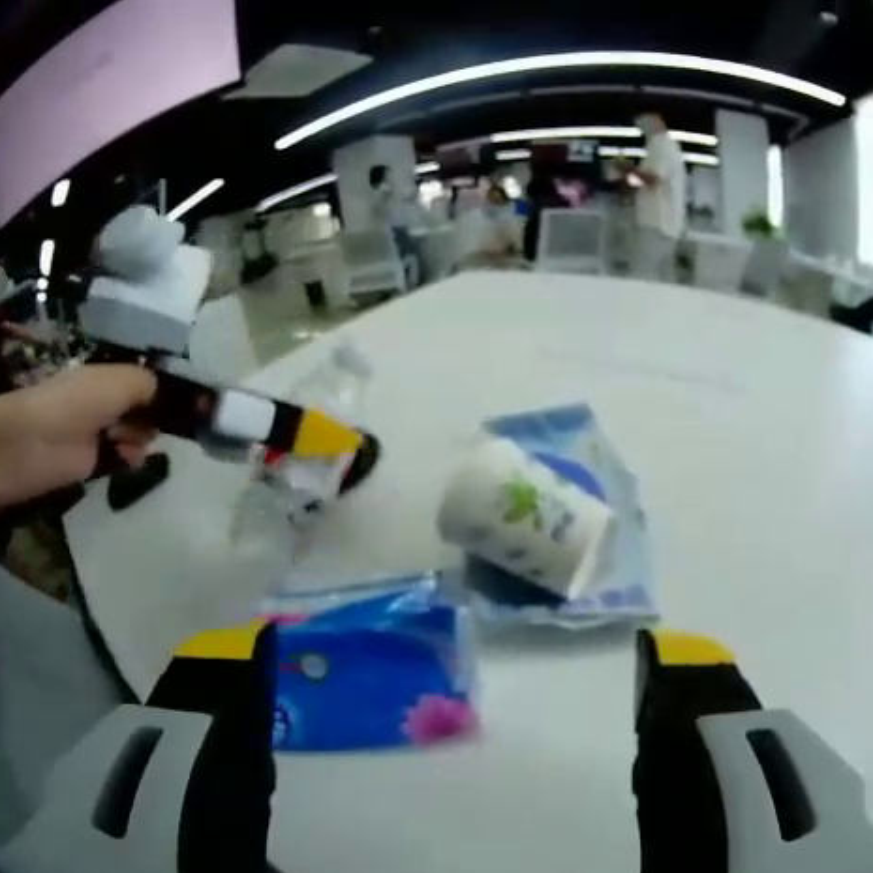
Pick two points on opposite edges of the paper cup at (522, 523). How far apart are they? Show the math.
Real size ≈ 5.7 cm
Endpoints: (501, 566), (549, 470)
Size in the image = √((549 − 501)² + (566 − 470)²) = 107 px
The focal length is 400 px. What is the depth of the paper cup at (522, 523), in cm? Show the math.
Depth = focal length × real size / size in the image = 400 × 5.7 / 107 = 21.3 cm
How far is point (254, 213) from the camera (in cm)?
407.5
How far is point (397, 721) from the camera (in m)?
0.160
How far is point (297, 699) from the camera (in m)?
0.175
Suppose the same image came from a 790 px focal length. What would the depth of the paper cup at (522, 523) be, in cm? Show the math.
Depth = focal length × real size / size in the image = 790 × 5.7 / 107 = 42.1 cm
